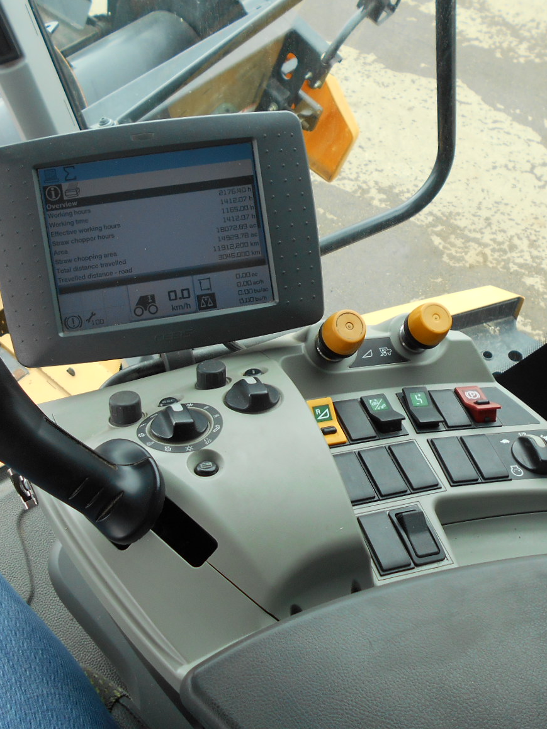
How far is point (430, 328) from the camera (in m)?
0.594
